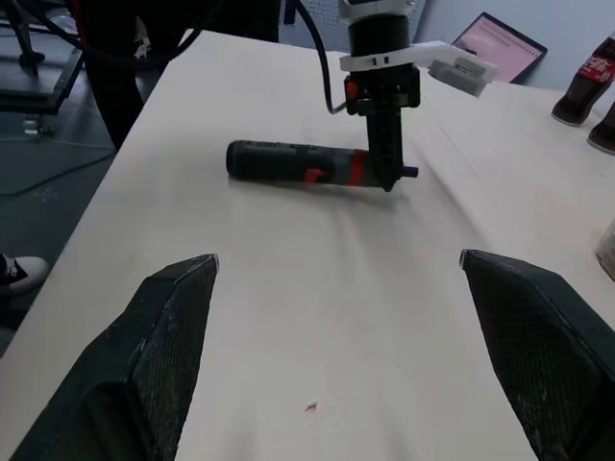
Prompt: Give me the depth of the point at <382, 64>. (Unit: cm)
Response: 29.9

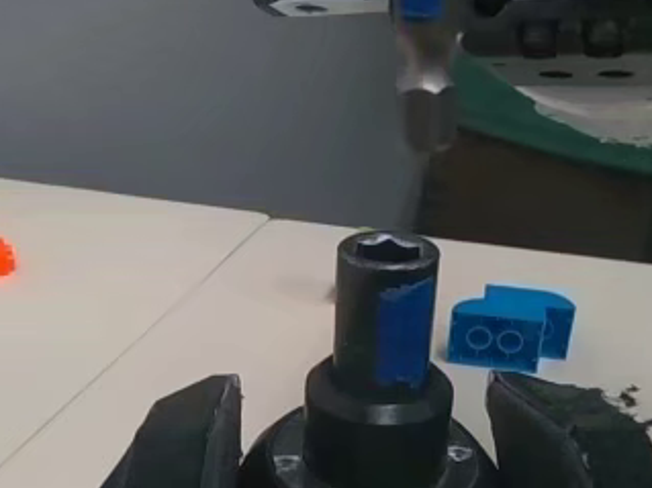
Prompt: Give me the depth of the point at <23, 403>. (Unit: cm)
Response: 38.2

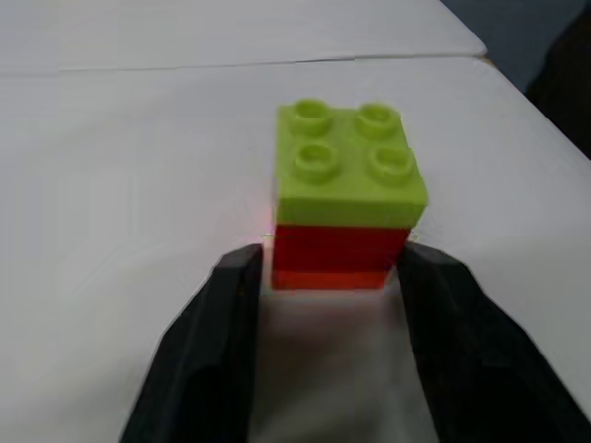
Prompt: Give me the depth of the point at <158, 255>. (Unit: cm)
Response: 10.6

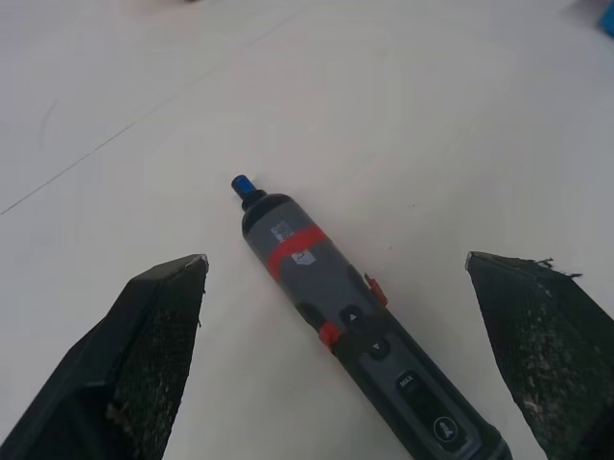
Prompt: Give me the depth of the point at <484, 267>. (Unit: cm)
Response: 9.6

